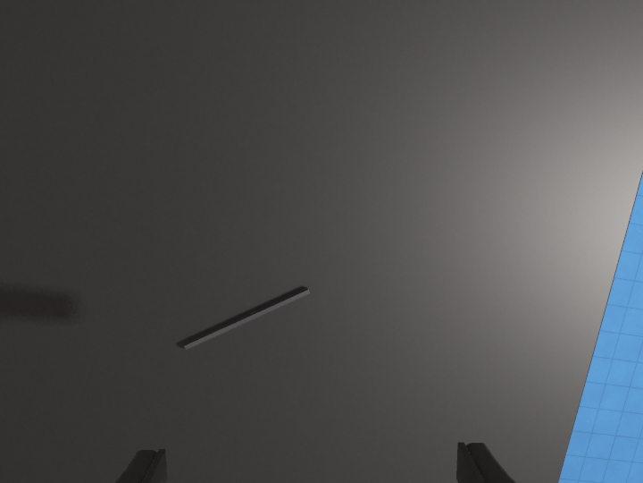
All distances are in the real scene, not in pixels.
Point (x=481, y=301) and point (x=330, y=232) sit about 78 millimeters from each other.
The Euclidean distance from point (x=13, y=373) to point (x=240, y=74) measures 160 millimeters.
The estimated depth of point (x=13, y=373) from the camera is 223 millimeters.
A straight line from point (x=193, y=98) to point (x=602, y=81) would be 176 millimeters long.
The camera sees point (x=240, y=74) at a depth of 210 millimeters.
